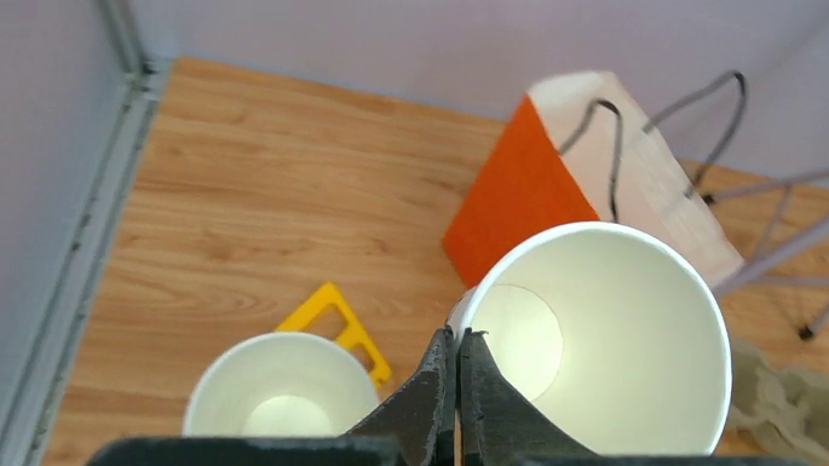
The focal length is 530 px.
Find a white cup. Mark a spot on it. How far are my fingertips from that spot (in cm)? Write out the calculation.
Where the fingertips would meet: pixel (459, 338), depth ≈ 14.9 cm
White cup: pixel (286, 387), depth ≈ 27.0 cm
Ahead = object depth − fingertip depth = 27.0 − 14.9 = 12.1 cm
Right of the fingertips ≈ -9.1 cm
Down from the fingertips ≈ 4.0 cm
Straight-line distance = √(ahead² + right² + down²) = √(12.1² + (-9.1)² + 4.0²) = 15.7 cm
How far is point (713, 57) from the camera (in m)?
0.693
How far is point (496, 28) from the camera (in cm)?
65.3
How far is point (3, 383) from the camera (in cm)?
50.0
